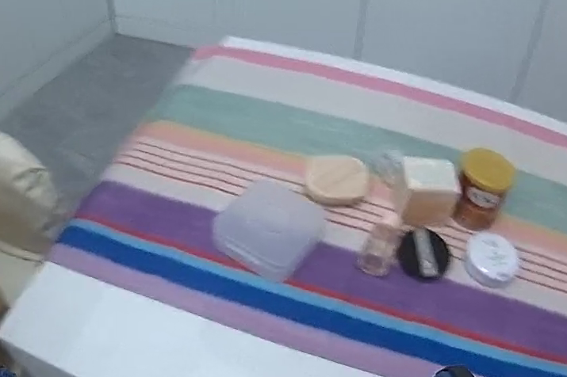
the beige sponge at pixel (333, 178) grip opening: 6.7 cm
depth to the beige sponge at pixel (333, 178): 47.5 cm
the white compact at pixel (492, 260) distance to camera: 40.1 cm
